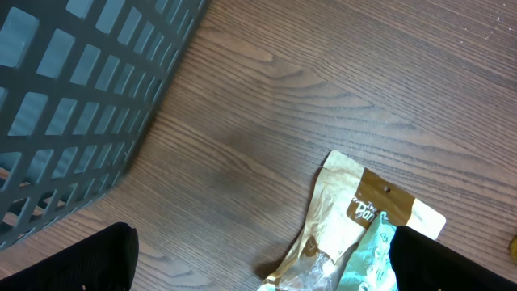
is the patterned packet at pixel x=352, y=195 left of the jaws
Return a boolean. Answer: false
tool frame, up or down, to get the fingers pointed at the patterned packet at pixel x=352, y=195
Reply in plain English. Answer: To aim directly at the patterned packet at pixel x=352, y=195, the end effector must shift, in its own frame, down.
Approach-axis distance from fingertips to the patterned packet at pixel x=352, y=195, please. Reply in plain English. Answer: Along where the gripper points, the separation between its tips and the patterned packet at pixel x=352, y=195 is 0.176 m.
